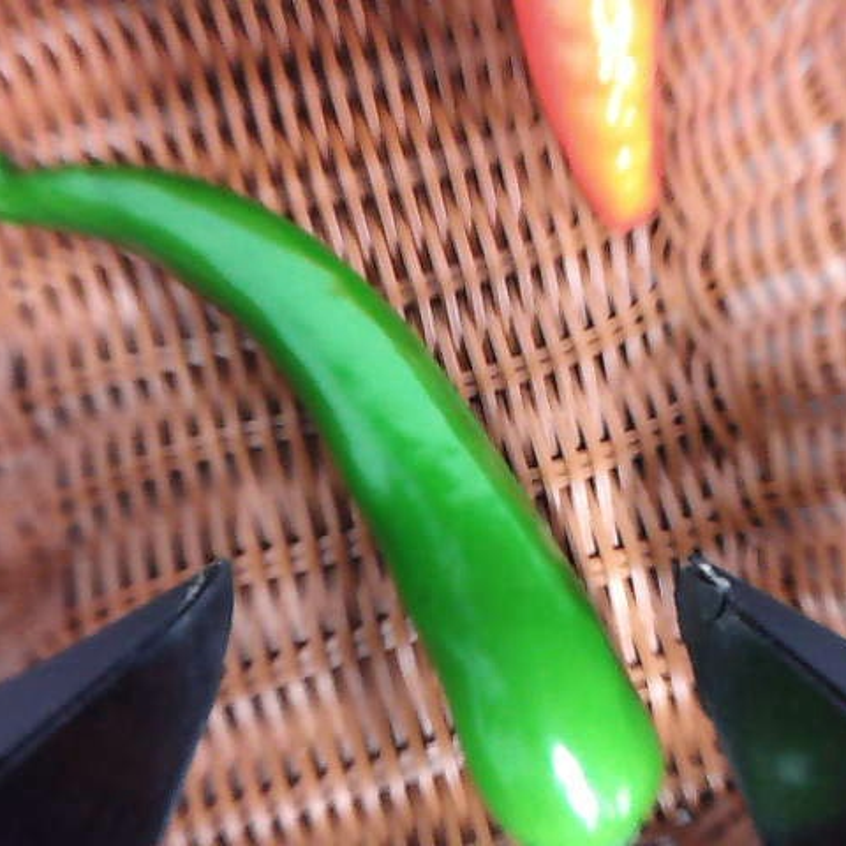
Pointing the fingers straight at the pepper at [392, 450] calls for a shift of 1.1 cm to the left and 2.2 cm up.
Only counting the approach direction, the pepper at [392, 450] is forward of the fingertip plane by 0.6 cm.
